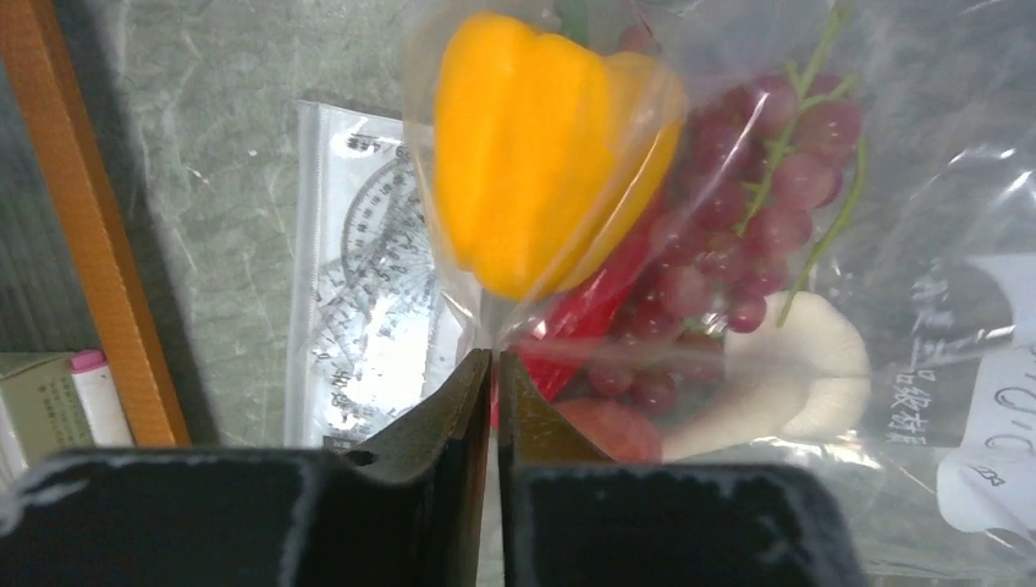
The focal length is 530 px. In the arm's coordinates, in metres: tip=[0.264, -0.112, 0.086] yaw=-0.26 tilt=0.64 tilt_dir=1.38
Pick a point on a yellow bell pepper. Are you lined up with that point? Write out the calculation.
Yellow bell pepper: at (555, 149)
Where the gripper would land, going straight down: (512, 291)
Gap right in the picture: about 0.016 m
Gap up in the picture: about 0.057 m
Picture right, in the arm's axes = (cos(yaw), sin(yaw)) = (cos(-0.26), sin(-0.26)) = (0.966, -0.257)
Picture up, in the arm's axes = (-sin(yaw), cos(yaw)) = (0.257, 0.966)
Move = gap right * picture right + gap up * picture up = 0.016 * (0.966, -0.257) + 0.057 * (0.257, 0.966) = (0.030, 0.051) m
Goal = tip + move = (0.264, -0.112) + (0.030, 0.051) = (0.294, -0.061) m
Distance to move = sqrt(0.030^2 + 0.051^2) = 0.059 m
Lined up (within 0.02 m)? 0.059 >= 0.02, so no
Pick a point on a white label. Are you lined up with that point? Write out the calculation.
White label: at (987, 471)
Where the gripper would land, going straight down: (512, 291)
Gap right in the picture: about 0.219 m
Gap up in the picture: about -0.080 m
Picture right, in the arm's axes = (cos(yaw), sin(yaw)) = (cos(-0.26), sin(-0.26)) = (0.966, -0.257)
Picture up, in the arm's axes = (-sin(yaw), cos(yaw)) = (0.257, 0.966)
Move = gap right * picture right + gap up * picture up = 0.219 * (0.966, -0.257) + (-0.080) * (0.257, 0.966) = (0.191, -0.134) m
Goal = tip + move = (0.264, -0.112) + (0.191, -0.134) = (0.455, -0.246) m
Distance to move = sqrt(0.191^2 + (-0.134)^2) = 0.233 m
Lined up (within 0.02 m)? 0.233 >= 0.02, so no
